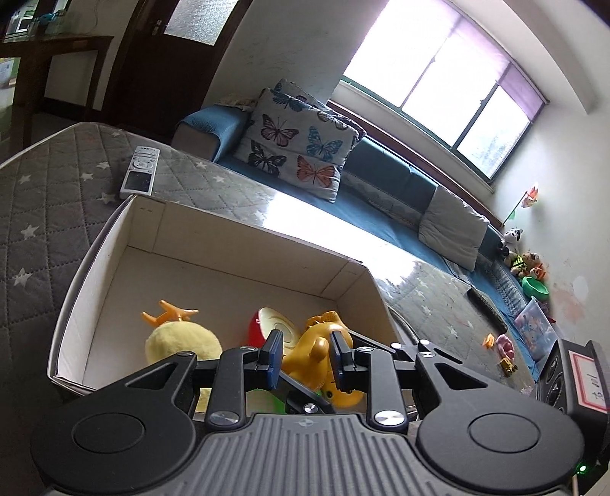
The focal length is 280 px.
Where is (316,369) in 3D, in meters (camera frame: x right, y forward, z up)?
(0.007, 0.194, -0.073)

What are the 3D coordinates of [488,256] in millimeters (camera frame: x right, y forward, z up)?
(1562, 2076, 102)

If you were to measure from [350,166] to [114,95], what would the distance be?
6.205 feet

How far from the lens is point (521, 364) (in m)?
0.532

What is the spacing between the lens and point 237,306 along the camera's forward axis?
28.1 cm

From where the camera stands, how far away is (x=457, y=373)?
7.7cm

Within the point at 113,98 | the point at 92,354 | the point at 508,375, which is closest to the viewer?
the point at 92,354

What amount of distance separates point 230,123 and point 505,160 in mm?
2865

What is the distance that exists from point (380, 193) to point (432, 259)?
55.7cm

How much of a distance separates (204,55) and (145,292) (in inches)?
80.91

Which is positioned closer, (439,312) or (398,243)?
(439,312)

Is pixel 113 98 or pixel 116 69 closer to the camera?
pixel 116 69

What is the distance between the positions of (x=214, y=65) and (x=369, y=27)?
1.048 m

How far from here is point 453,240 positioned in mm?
1884

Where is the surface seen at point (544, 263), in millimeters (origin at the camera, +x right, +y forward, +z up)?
(1982, 1744, 39)

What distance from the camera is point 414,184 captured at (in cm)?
181.8

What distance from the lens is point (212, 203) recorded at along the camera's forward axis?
1.319 feet

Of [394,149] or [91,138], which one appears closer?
[91,138]

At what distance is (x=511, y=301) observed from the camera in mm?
1788

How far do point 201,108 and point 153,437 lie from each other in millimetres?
2024

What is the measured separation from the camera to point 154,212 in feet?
0.765

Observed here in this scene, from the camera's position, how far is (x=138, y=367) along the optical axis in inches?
7.14

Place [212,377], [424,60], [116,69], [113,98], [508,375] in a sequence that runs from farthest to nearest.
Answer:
[424,60]
[113,98]
[116,69]
[508,375]
[212,377]
